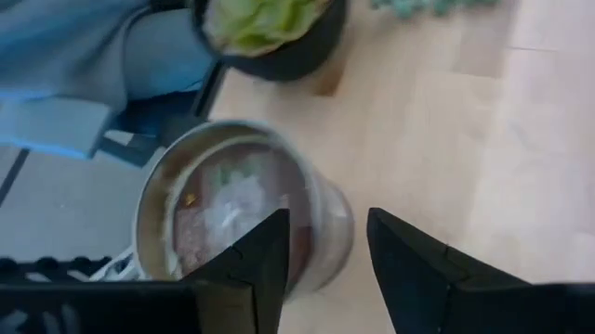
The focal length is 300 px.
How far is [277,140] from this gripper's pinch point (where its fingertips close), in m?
0.036

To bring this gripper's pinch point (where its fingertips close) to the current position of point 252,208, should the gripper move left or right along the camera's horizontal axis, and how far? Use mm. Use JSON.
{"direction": "left", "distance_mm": 28}

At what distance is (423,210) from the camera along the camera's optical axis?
0.172 meters

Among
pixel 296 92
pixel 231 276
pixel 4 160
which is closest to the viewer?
pixel 231 276

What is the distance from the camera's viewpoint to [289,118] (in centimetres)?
21.2

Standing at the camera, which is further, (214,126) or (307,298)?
(307,298)

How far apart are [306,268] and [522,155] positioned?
0.456ft

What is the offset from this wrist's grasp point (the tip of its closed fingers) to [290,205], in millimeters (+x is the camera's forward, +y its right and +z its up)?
(1, -14, 5)

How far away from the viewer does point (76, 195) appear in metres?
1.249

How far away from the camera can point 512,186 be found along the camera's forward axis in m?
0.162

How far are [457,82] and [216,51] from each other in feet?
0.471

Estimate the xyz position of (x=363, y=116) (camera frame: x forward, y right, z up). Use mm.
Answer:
(196, 42, 34)

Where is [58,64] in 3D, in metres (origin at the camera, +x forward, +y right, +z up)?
(0.480, -0.388, 0.168)

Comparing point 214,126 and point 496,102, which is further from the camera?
point 496,102

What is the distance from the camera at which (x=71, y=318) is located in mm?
36

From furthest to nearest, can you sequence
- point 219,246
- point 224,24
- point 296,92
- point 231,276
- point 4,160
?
point 4,160, point 296,92, point 224,24, point 219,246, point 231,276

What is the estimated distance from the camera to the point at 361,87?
0.202m

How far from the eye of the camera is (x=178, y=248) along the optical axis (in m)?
0.115

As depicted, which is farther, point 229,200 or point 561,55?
point 561,55

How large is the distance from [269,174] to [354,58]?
0.435 feet

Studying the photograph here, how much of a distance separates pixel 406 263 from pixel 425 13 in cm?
18.7

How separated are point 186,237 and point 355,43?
17.0cm

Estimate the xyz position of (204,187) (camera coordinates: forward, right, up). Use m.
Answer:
(0.121, -0.038, -0.008)

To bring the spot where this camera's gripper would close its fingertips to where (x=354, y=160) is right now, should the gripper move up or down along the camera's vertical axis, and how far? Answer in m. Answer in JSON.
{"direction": "up", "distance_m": 0.024}

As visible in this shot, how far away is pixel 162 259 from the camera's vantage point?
0.116 meters

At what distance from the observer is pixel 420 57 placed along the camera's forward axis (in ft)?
0.638

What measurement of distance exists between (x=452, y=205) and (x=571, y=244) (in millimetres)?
56
